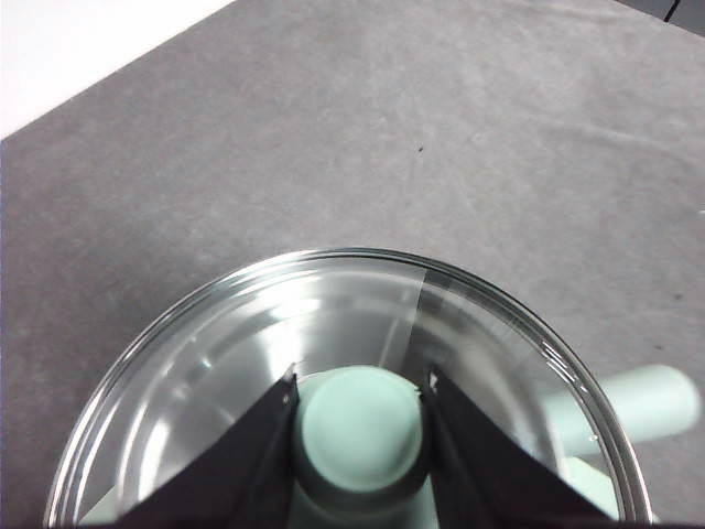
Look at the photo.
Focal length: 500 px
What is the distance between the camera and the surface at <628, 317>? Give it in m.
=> 0.380 m
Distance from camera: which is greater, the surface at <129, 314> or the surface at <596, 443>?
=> the surface at <129, 314>
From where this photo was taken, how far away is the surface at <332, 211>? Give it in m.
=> 0.415 m
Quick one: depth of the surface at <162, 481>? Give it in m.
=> 0.148 m
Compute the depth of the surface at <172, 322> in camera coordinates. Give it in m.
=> 0.160 m
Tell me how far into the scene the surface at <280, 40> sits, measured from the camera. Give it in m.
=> 0.530 m
